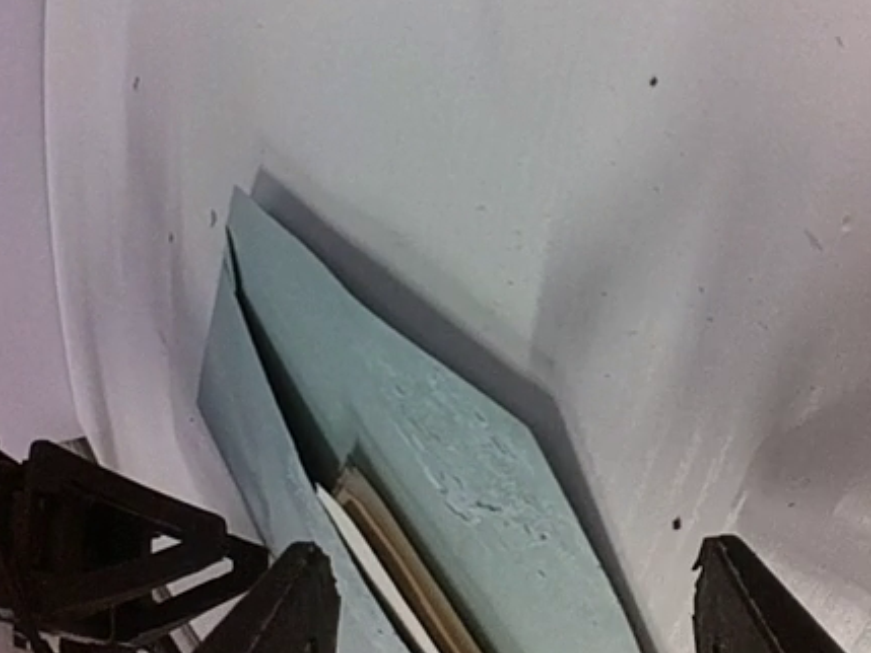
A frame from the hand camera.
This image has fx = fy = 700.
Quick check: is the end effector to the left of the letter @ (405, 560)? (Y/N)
N.
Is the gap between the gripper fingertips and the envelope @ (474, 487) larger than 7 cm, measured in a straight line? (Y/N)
N.
